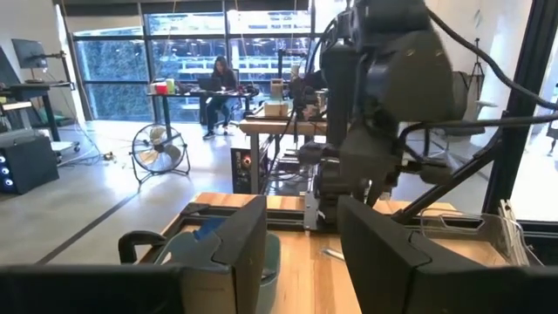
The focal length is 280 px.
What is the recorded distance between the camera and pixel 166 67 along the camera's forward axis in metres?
4.476

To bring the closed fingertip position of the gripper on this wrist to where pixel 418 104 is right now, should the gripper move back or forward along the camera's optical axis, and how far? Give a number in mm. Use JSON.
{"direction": "forward", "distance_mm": 137}

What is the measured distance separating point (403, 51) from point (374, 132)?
0.101 m

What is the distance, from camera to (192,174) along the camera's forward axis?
10.859ft

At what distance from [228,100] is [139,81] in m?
1.648

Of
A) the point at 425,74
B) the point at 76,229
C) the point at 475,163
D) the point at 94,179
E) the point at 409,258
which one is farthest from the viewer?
the point at 94,179

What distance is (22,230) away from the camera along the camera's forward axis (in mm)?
2231

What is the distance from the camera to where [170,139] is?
336.7 centimetres

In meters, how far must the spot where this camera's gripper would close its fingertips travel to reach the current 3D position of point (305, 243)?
0.560

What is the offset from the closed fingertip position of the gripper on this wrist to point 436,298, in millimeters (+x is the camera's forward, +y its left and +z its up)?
(-58, -18, -6)

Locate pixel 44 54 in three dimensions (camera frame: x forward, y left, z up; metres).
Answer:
(3.548, 2.998, 1.336)

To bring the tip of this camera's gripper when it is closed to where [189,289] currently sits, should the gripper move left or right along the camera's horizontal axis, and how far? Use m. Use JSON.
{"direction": "left", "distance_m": 0.021}

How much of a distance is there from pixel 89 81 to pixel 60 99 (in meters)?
0.573

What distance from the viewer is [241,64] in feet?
14.013

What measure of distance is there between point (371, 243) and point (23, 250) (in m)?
2.736

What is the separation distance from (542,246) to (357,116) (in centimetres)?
62.5

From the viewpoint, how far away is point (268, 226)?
697 mm

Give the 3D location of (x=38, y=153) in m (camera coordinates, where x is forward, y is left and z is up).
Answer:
(3.005, 2.605, 0.071)

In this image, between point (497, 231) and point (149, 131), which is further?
point (149, 131)

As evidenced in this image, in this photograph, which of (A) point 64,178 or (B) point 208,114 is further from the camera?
(B) point 208,114

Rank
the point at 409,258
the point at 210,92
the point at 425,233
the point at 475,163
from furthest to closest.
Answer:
1. the point at 210,92
2. the point at 425,233
3. the point at 475,163
4. the point at 409,258

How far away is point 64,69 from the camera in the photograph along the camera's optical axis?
12.504 ft

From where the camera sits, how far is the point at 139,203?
2657 mm

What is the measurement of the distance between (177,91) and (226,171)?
139.3cm

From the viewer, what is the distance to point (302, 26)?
157.67 inches

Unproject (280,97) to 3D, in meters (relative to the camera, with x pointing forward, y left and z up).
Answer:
(2.342, 0.004, 0.517)

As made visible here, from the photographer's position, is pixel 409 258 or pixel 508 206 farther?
pixel 508 206
